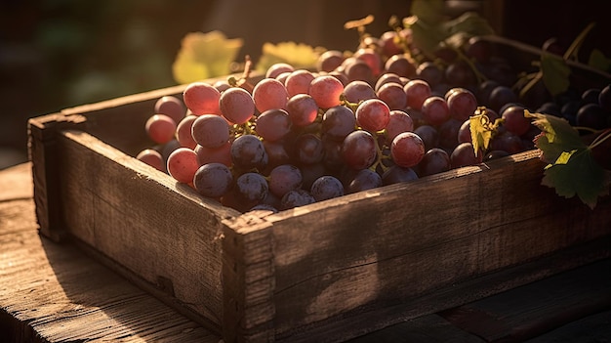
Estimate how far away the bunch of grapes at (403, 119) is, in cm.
130.7
